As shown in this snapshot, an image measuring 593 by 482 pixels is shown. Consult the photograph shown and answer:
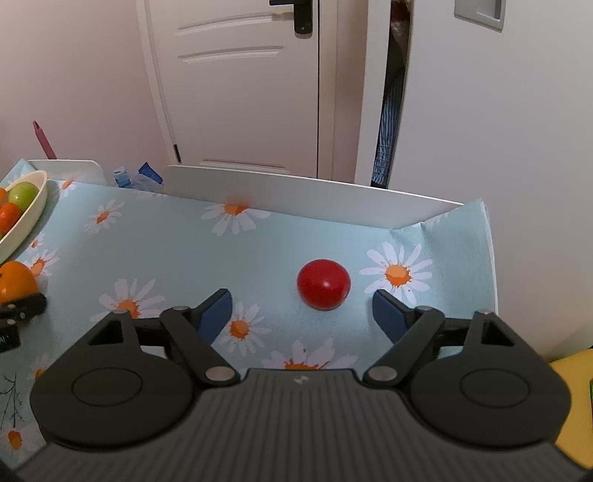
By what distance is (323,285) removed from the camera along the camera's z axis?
162mm

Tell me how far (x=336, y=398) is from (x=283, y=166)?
4.132 ft

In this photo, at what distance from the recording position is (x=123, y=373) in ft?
0.160

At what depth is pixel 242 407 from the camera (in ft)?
0.150

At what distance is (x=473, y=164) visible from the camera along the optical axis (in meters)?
0.230

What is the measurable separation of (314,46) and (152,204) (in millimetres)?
889

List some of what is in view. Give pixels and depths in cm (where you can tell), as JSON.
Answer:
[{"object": "small red tomato", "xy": [323, 284], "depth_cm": 16.2}, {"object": "mandarin", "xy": [17, 282]}]

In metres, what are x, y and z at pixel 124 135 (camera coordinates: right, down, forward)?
(-0.796, -0.417, 1.024)

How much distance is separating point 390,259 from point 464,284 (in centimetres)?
6.3

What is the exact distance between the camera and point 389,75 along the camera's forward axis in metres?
0.206

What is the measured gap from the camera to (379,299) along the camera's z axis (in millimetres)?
128

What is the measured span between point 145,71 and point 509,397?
147.0cm

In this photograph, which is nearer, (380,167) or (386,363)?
(386,363)

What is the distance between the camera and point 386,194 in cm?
19.8

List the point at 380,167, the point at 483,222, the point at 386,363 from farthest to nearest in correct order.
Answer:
the point at 380,167 > the point at 483,222 > the point at 386,363

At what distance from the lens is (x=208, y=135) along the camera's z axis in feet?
4.051

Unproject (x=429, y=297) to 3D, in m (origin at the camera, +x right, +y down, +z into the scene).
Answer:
(0.087, 0.047, 0.167)

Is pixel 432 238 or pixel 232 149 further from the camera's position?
pixel 232 149
